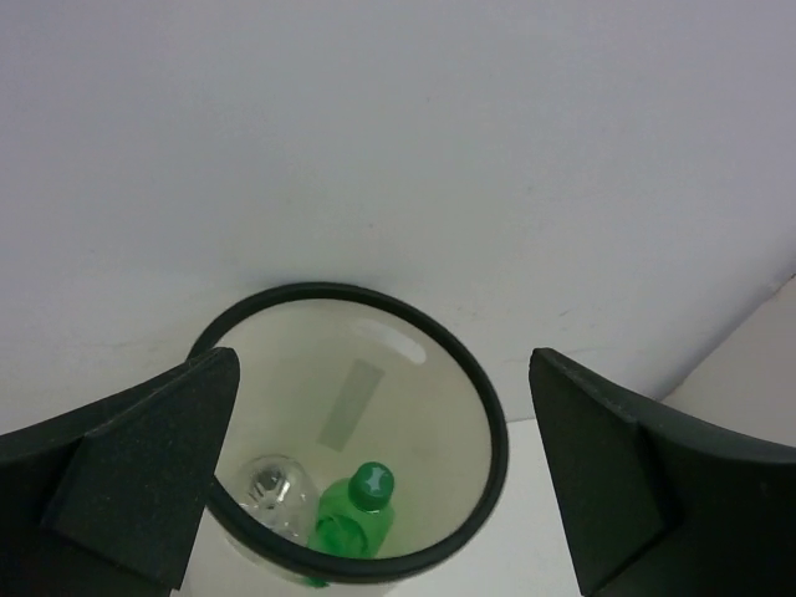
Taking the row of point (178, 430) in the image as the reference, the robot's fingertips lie above it.
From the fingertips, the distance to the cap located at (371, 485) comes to 21 cm.
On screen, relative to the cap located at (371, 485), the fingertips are higher.
